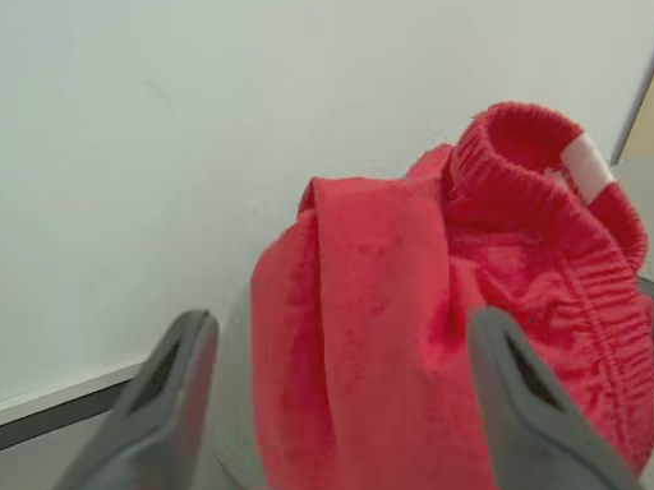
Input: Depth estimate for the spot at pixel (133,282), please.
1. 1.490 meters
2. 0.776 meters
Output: 2.
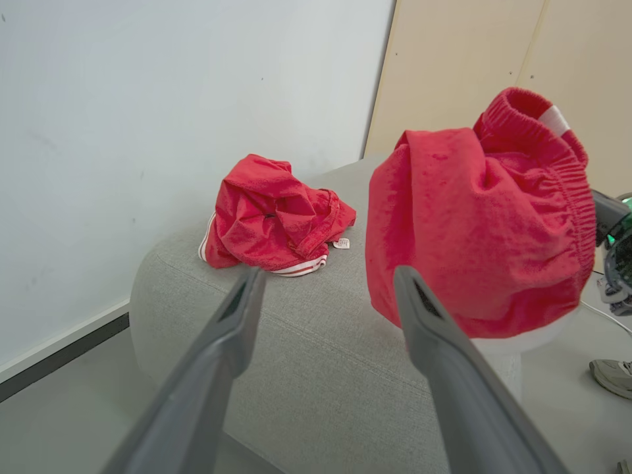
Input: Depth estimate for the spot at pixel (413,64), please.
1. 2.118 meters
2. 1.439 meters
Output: 2.
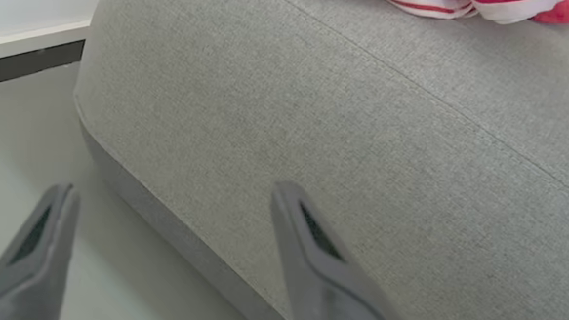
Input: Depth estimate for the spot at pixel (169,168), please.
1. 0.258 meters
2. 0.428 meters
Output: 2.
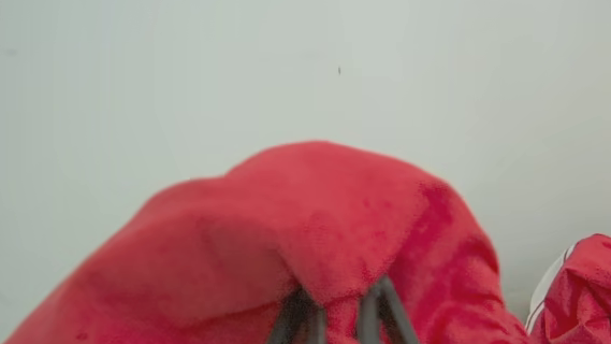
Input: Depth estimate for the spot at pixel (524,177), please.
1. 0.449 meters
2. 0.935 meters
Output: 2.
